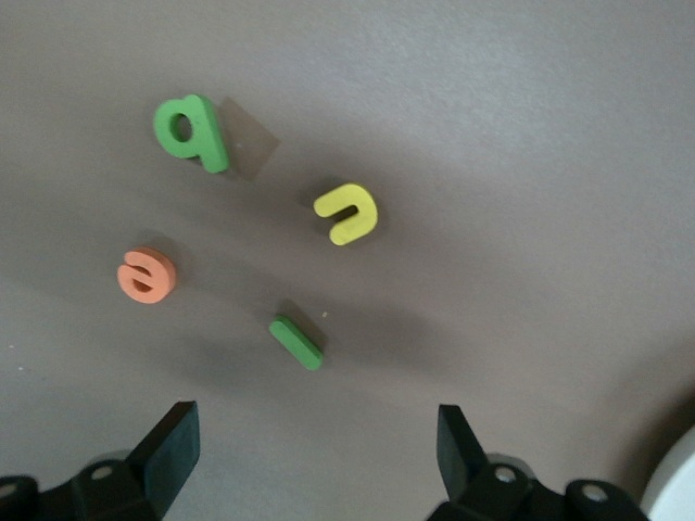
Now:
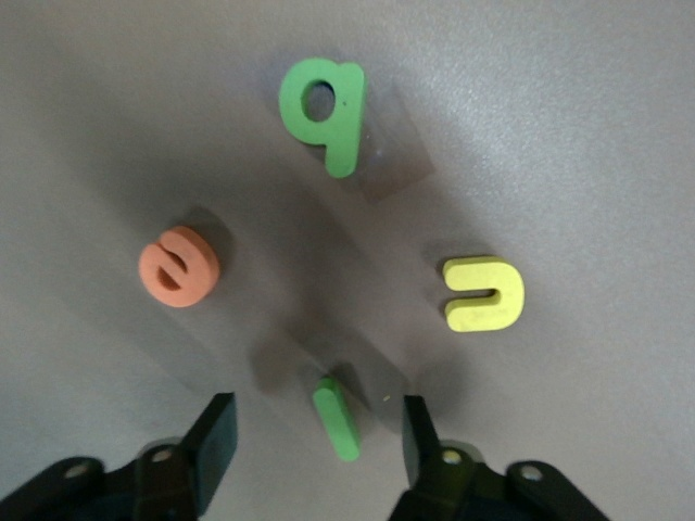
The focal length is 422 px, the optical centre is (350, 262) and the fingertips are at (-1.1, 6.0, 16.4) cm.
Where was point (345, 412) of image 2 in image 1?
[299, 335]
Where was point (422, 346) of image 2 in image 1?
[330, 267]
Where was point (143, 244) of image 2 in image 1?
[116, 267]
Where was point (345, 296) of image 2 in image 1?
[263, 252]
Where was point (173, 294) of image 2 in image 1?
[149, 294]
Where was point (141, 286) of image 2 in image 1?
[126, 296]
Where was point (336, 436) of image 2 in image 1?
[297, 354]
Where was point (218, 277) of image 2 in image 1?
[175, 271]
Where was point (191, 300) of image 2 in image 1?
[162, 293]
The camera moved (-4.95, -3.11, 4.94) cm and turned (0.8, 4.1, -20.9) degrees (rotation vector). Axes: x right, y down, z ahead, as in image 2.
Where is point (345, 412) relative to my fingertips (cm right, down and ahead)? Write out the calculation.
In image 1: (299, 335)
Lens distortion: small
Corrected for the turn = (299, 335) rotated by (-0.8, -4.1, 20.9) degrees = (244, 313)
Shift in x = 244 - 345 = -101 px
Pixels from centre = 244 - 350 = -106 px
Depth = (focal length · move right - pixels from centre · move ahead) / shift = (422 · (-4.95) - (-106) · 4.94) / (-101) = (-2088.9 - (-523.64)) / (-101) = -1565.26 / (-101) = 15.5 cm
Right of the camera = (x - centre x) · depth / focal length = (345 - 350) · 15.5 / 422 = -0.2 cm
Down from the camera = (y - centre y) · depth / focal length = (412 - 262) · 15.5 / 422 = 5.5 cm
Offset = (right, down, depth) - fingertips = (-0.2, 5.5, 15.5) - (-1.1, 6.0, 16.4) = (0.9, -0.5, -0.9) cm
Between the fingers? yes
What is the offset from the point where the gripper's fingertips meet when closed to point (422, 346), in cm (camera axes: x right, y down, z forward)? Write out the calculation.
In image 1: (330, 267)
Lens distortion: small
Corrected for the turn = (330, 267) rotated by (-0.8, -4.1, 20.9) degrees = (299, 260)
Shift in x = 299 - 422 = -123 px
Pixels from centre = 299 - 350 = -51 px
Depth = (focal length · move right - pixels from centre · move ahead) / shift = (422 · (-4.95) - (-51) · 4.94) / (-123) = (-2088.9 - (-251.94)) / (-123) = -1836.96 / (-123) = 14.9 cm
Right of the camera = (x - centre x) · depth / focal length = (422 - 350) · 14.9 / 422 = 2.5 cm
Down from the camera = (y - centre y) · depth / focal length = (346 - 262) · 14.9 / 422 = 3.0 cm
Offset = (right, down, depth) - fingertips = (2.5, 3.0, 14.9) - (-1.1, 6.0, 16.4) = (3.6, -3.0, -1.5) cm
Between the fingers? no
